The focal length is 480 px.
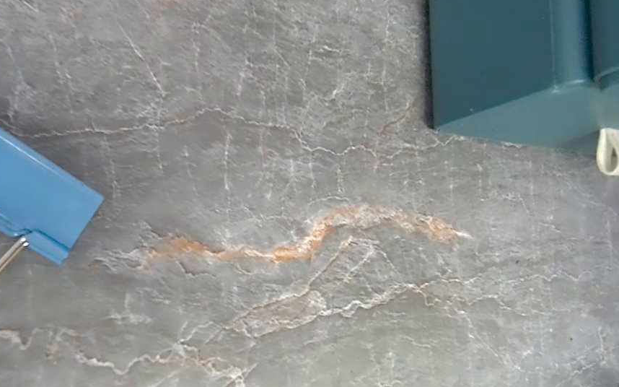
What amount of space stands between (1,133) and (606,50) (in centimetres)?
21.0

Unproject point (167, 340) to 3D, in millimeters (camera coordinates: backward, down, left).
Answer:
(-174, 52, 55)

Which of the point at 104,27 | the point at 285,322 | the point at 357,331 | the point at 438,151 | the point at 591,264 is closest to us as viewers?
the point at 104,27

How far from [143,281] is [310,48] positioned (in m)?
0.125

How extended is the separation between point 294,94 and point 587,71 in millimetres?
111

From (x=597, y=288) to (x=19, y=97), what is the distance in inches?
13.54

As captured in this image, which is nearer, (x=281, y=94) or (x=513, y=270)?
(x=281, y=94)

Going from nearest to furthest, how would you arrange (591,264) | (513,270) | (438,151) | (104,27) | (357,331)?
1. (104,27)
2. (357,331)
3. (438,151)
4. (513,270)
5. (591,264)

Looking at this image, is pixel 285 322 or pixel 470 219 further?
pixel 470 219

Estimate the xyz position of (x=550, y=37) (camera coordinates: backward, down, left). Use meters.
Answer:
(-0.213, -0.056, -0.092)

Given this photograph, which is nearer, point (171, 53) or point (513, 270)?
point (171, 53)

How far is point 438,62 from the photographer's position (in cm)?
26.3

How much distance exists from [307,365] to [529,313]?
15.2 centimetres

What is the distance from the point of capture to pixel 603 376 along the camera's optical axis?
0.330m

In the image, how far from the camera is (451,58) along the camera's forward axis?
25.6 centimetres

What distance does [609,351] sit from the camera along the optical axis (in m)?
0.337

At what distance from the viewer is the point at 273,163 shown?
0.694ft

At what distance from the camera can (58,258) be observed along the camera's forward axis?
0.497ft

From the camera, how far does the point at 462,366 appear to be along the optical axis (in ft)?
0.857

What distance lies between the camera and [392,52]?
26.0 centimetres

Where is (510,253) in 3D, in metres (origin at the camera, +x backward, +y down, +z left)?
(-0.293, 0.033, -0.110)

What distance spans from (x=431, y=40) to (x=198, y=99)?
0.139 m

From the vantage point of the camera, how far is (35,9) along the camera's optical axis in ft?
0.539
